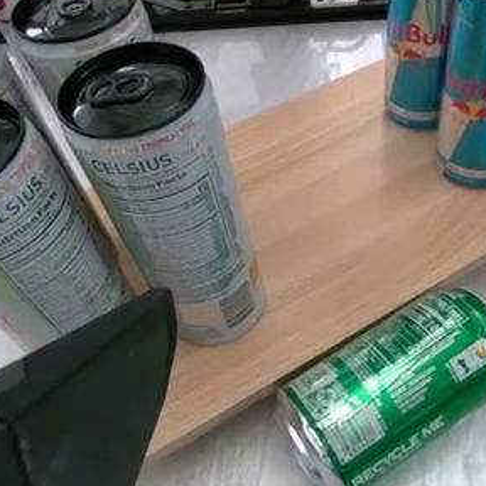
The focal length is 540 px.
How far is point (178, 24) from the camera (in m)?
0.58
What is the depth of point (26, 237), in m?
0.19
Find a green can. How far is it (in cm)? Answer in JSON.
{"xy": [400, 388], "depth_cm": 25.9}
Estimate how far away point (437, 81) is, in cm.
35.8
